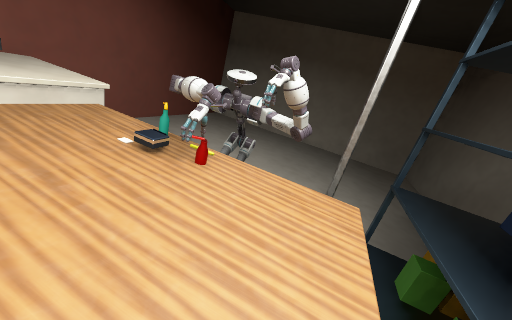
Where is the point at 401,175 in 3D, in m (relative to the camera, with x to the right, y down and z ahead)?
(1.317, 0.140, 1.886)

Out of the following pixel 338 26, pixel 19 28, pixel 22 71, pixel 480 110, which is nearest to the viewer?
pixel 22 71

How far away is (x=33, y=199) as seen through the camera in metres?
0.636

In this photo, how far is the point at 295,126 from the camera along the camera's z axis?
1390mm

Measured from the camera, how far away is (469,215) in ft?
5.694

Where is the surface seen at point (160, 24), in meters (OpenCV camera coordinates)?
(-1.902, -2.698, 4.148)

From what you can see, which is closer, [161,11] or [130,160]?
[130,160]

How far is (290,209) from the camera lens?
0.963 metres

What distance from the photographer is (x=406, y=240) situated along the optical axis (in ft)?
8.636

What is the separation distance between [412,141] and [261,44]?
4.904 metres

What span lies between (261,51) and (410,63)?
12.597 ft

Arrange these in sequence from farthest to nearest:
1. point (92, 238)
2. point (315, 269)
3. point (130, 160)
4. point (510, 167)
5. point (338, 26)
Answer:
point (338, 26) > point (510, 167) > point (130, 160) > point (315, 269) > point (92, 238)

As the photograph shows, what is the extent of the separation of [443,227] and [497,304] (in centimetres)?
62.7

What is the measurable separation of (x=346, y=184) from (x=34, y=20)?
5.155 m

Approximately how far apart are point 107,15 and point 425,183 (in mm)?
6746

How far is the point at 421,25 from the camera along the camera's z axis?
389.7cm

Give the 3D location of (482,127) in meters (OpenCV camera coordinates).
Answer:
(3.787, -0.543, 3.483)

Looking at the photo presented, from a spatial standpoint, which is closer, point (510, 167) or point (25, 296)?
point (25, 296)

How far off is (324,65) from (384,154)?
2.917 meters

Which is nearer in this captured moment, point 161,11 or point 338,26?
point 161,11

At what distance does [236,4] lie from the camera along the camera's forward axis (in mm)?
5579

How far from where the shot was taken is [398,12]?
3659mm

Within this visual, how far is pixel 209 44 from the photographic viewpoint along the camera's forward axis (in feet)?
18.642
